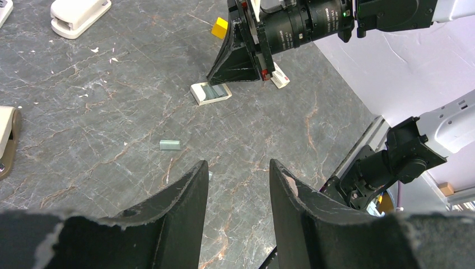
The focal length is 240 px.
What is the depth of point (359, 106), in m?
0.67
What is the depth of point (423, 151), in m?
0.38
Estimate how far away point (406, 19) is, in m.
0.25
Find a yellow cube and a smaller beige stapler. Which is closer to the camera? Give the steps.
Yellow cube: at (220, 28), depth ≈ 46.4 cm
Smaller beige stapler: at (10, 115), depth ≈ 20.7 cm
Depths: 20.7 < 46.4
Closer to the camera: smaller beige stapler
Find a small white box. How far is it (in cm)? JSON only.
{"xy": [279, 78], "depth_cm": 49.6}
